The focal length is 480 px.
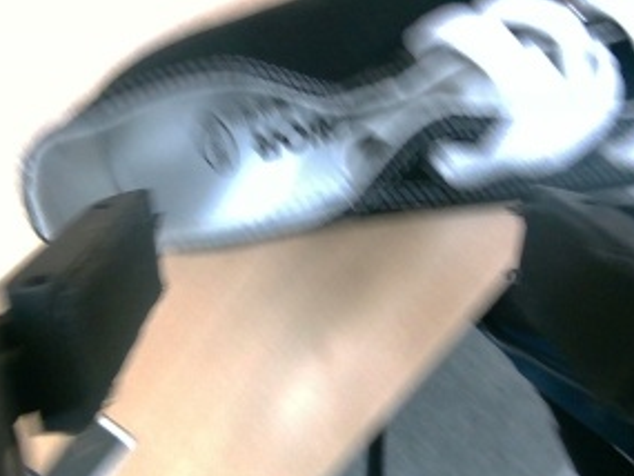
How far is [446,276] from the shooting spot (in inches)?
7.29

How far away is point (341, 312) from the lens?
189 millimetres

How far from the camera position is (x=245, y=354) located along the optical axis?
0.638 ft

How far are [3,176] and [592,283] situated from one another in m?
0.20

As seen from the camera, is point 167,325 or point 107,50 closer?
point 107,50

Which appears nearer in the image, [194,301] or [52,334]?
[52,334]

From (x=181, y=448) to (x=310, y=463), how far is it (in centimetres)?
5.5

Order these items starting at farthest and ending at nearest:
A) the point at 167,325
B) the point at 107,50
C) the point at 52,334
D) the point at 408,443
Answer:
1. the point at 408,443
2. the point at 167,325
3. the point at 107,50
4. the point at 52,334

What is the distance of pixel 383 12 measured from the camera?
152mm

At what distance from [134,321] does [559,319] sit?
0.252ft

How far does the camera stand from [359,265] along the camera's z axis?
18.5 cm

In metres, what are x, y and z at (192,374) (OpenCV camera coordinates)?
(-0.051, 0.056, 0.197)

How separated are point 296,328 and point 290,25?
0.11 m

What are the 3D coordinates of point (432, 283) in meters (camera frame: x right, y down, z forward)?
(0.044, 0.017, 0.186)

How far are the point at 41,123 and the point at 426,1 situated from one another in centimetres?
14.4

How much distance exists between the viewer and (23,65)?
174mm

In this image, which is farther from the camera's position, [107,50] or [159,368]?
[159,368]

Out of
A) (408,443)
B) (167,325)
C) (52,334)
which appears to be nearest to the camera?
(52,334)

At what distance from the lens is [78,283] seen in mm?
70

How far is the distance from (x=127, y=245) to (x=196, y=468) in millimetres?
156

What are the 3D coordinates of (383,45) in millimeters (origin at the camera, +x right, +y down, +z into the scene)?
(21, -60, 150)

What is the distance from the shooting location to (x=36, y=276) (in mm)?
69

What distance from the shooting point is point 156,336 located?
0.19 m
